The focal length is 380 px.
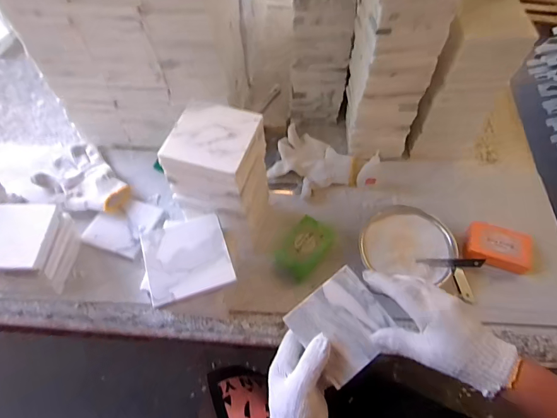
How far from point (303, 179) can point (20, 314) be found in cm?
50.3

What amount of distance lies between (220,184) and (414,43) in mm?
330

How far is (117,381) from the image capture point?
1.331 meters

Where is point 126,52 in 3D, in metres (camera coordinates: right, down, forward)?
(-0.234, -0.241, 0.599)

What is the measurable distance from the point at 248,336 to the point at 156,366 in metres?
0.896

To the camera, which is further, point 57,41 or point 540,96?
point 540,96

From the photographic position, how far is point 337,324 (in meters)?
0.445

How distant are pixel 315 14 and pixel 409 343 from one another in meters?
0.512

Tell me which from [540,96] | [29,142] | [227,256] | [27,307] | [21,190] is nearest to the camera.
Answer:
[227,256]

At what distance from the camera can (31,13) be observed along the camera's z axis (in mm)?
554

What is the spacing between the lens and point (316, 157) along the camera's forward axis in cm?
71.7

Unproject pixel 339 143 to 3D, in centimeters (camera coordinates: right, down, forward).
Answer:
(12.8, -13.8, 79.4)

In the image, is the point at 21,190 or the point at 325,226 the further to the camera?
the point at 21,190

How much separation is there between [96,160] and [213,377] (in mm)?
465

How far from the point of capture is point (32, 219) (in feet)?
2.000

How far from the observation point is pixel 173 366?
1.310 metres

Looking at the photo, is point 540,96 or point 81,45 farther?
point 540,96

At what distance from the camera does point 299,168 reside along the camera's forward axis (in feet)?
2.300

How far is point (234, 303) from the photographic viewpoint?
59.4 cm

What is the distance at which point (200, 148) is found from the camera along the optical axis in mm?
471

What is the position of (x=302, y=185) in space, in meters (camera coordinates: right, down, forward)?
(0.045, -0.043, 0.696)

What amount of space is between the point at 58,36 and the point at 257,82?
1.399 feet

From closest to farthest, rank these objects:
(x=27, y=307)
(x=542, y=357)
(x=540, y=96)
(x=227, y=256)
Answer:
(x=227, y=256) < (x=542, y=357) < (x=27, y=307) < (x=540, y=96)
